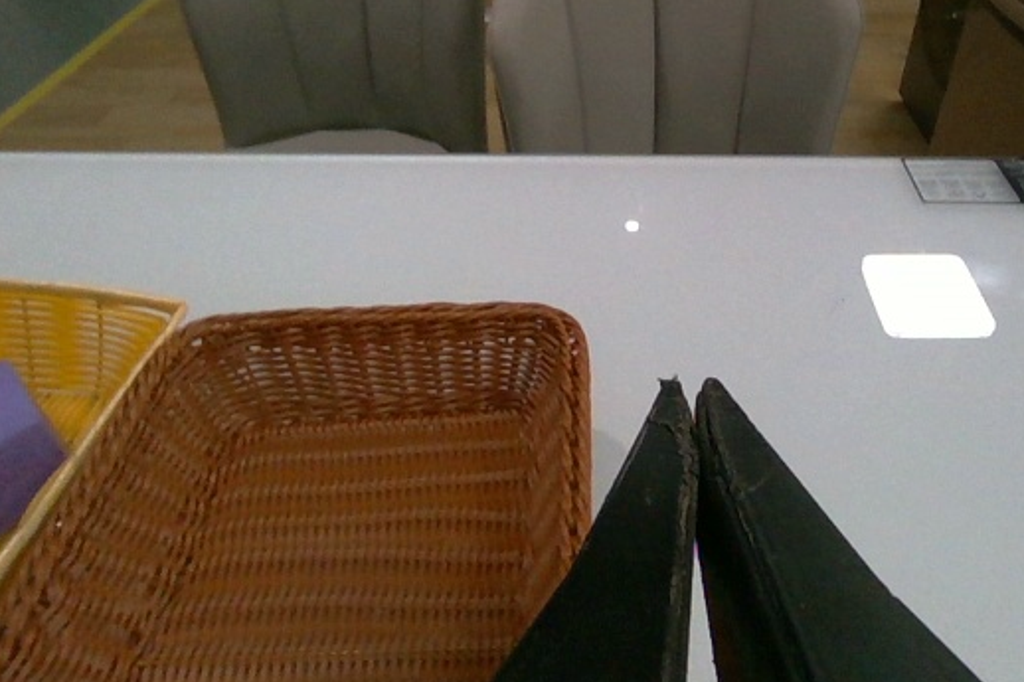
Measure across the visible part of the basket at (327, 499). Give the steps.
Actual size ≈ 24.3 cm
Edge pixels: (62, 497), (590, 497)
Apparent size = 590 - 62 = 528 px
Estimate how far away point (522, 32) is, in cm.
89.4
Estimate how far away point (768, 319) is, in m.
0.584
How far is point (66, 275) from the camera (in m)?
0.590
